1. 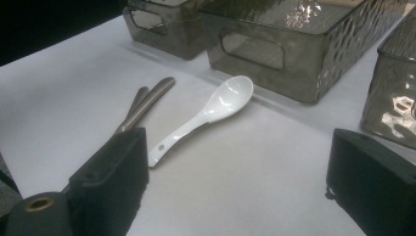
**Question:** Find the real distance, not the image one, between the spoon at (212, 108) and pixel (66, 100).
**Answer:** 20.6 centimetres.

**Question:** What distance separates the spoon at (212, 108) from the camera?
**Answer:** 27.6 centimetres.

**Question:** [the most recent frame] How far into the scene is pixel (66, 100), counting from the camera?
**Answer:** 35.2 centimetres.

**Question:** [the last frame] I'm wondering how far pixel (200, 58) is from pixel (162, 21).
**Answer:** 7.1 centimetres.

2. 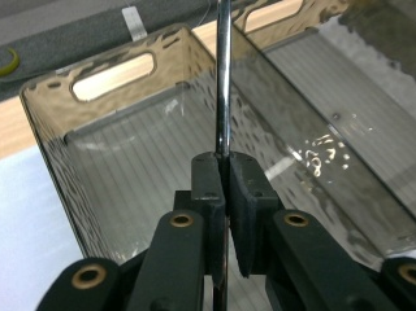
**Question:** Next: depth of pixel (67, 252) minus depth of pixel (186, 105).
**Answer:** -7.4 centimetres.

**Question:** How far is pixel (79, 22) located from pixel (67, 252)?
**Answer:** 140.0 centimetres.

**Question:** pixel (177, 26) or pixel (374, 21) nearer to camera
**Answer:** Pixel (177, 26).

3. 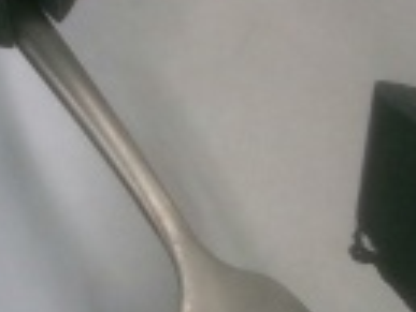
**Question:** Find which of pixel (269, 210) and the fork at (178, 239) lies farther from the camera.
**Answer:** Pixel (269, 210).

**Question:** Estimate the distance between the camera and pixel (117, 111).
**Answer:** 16.8 centimetres.

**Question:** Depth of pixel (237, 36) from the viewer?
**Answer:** 18.0 centimetres.

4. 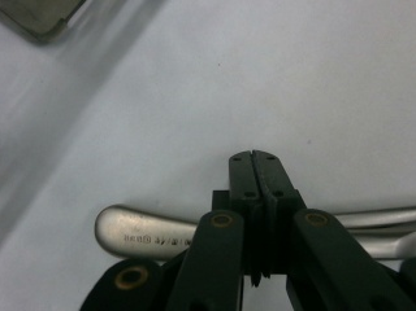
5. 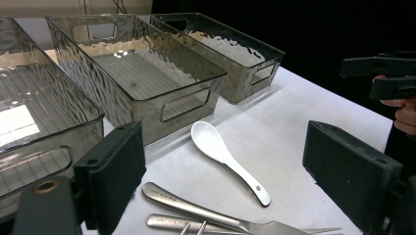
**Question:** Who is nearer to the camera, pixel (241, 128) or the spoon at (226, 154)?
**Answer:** The spoon at (226, 154).

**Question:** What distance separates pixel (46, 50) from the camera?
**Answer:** 38.4 centimetres.

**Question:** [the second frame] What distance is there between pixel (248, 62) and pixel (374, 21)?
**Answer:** 15.1 centimetres.

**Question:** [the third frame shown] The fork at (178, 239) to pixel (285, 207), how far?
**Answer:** 6.7 centimetres.

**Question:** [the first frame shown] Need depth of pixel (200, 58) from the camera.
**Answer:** 37.4 centimetres.

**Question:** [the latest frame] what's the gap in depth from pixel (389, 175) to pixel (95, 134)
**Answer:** 13.3 centimetres.

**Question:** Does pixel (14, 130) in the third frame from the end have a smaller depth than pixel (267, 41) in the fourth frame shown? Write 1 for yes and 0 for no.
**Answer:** 0

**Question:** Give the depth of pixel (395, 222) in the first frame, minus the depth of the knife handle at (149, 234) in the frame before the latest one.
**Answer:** -2.5 centimetres.

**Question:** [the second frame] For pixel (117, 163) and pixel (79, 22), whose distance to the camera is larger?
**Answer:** Pixel (79, 22).

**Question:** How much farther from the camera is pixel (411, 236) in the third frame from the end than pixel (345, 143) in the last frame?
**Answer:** 2.1 centimetres.

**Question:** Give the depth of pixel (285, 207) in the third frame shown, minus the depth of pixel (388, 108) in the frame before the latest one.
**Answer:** 5.2 centimetres.

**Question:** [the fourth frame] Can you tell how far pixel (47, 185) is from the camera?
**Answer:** 11.1 centimetres.

